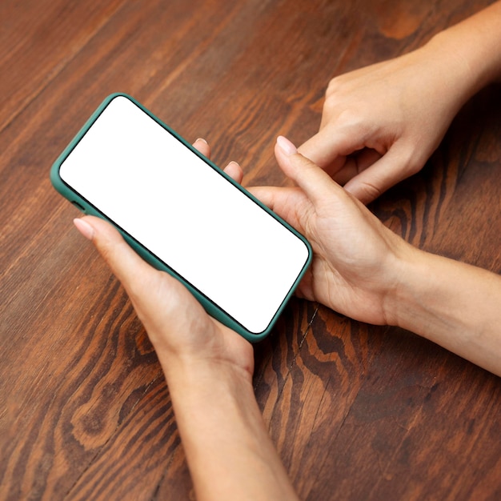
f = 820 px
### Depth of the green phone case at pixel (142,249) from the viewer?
43.7 centimetres.

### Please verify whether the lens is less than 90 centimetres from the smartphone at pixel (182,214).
Yes.

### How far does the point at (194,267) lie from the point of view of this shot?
44.3 centimetres.

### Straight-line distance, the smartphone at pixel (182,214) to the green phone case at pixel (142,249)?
3.0 centimetres.

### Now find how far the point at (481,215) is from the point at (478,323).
8.9 centimetres.

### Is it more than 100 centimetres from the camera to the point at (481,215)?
No.

